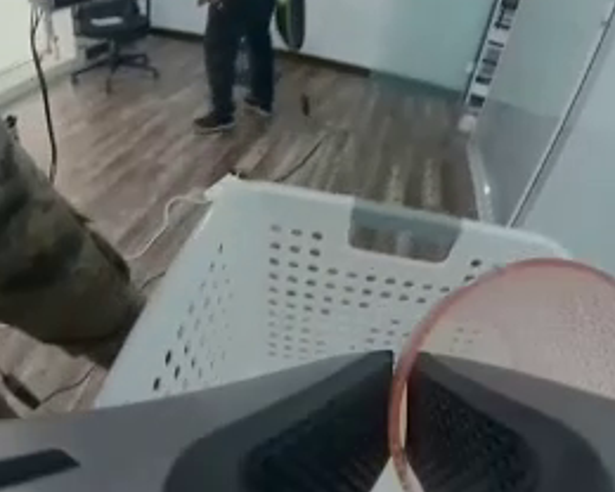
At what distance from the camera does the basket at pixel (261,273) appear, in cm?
30.4 centimetres
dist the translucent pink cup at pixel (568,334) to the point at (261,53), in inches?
90.4 inches
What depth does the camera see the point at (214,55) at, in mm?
1872 millimetres
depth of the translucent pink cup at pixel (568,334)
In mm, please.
114 millimetres
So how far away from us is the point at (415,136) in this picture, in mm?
2319 millimetres
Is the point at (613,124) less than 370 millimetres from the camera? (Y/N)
N
